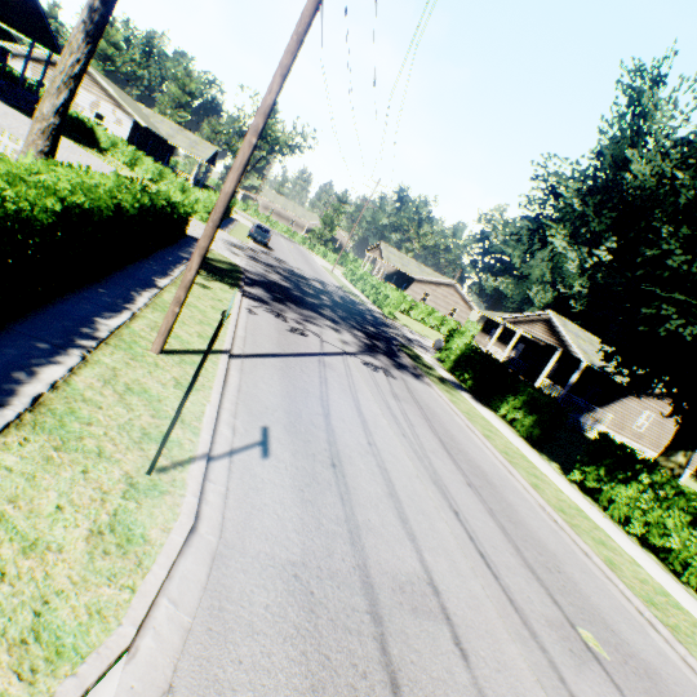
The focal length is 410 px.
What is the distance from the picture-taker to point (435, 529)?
279 inches

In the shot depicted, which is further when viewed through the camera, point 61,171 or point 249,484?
point 61,171

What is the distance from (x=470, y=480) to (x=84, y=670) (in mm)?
8684

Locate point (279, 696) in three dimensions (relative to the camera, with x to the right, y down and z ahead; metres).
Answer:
(-0.56, 2.78, 3.37)

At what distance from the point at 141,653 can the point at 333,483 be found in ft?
12.7

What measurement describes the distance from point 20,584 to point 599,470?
1547 cm

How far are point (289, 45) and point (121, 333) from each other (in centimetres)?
558

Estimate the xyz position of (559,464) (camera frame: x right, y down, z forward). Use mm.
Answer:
(8358, 4580, 16885)

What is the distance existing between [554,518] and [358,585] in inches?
302

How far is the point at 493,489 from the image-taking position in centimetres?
1031

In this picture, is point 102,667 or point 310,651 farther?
point 310,651

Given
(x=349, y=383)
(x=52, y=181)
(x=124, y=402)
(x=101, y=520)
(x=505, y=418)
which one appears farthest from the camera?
(x=505, y=418)

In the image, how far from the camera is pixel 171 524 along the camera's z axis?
4.19 metres

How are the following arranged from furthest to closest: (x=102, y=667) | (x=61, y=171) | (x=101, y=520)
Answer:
1. (x=61, y=171)
2. (x=101, y=520)
3. (x=102, y=667)

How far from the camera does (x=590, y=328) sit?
56.8 meters

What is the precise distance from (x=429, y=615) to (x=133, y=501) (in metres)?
3.71

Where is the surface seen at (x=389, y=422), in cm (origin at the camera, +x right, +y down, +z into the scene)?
(103, 192, 1083)

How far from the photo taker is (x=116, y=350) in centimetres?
676

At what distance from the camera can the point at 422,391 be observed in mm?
16223

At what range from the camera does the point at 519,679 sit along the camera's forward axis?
16.3 ft

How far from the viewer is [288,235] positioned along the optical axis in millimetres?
77623

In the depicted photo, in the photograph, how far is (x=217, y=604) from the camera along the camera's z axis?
378 cm

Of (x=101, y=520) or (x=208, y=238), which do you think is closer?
(x=101, y=520)
